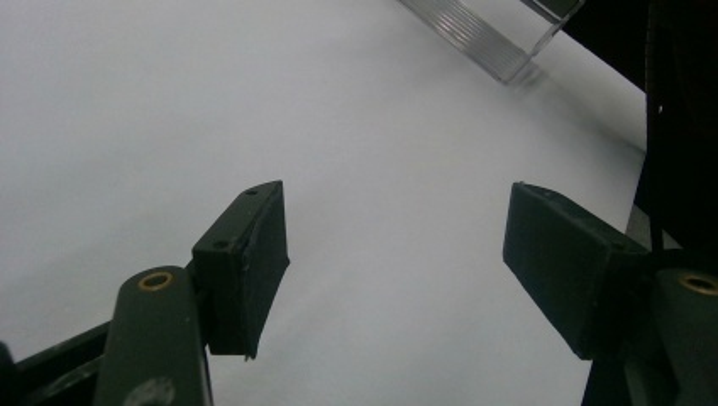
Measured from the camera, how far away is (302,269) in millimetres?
184

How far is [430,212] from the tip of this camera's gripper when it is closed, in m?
0.130

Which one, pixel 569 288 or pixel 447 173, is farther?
pixel 447 173

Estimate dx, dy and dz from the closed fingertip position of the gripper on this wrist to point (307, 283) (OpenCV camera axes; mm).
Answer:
(-35, 38, 70)

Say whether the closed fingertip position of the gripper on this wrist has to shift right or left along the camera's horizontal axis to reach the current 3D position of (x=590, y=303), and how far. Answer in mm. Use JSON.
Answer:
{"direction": "right", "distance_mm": 37}

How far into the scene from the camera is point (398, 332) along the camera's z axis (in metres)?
0.185

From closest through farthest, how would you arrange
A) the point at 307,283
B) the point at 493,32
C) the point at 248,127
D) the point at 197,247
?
the point at 197,247, the point at 307,283, the point at 248,127, the point at 493,32

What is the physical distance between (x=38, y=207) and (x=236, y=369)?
0.359 ft

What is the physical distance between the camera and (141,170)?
0.595ft

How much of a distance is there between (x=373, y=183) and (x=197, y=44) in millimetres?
148

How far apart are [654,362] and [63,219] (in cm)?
20.3

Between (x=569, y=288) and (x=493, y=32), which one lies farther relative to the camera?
(x=493, y=32)

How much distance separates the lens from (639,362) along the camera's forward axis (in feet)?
0.219

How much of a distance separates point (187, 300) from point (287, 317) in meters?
0.110

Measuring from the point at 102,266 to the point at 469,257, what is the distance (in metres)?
0.192

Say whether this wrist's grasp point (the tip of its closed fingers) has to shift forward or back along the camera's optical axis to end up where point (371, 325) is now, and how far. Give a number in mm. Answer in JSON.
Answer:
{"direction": "forward", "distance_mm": 70}

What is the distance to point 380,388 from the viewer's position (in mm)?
168

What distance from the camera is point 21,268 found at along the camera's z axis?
0.468ft

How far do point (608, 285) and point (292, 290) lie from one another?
13.6 centimetres

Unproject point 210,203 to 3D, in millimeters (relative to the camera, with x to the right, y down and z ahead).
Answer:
(-75, 0, 185)

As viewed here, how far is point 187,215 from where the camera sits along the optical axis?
177 millimetres

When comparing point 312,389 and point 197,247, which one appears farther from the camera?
point 312,389

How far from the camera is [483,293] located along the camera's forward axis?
0.714 feet

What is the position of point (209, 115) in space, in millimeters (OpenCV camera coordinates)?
(-88, -51, 214)

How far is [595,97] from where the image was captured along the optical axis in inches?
16.59

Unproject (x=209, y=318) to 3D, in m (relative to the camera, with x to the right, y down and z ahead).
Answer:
(-0.030, 0.023, 0.072)

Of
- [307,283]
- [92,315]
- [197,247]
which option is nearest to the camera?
[197,247]
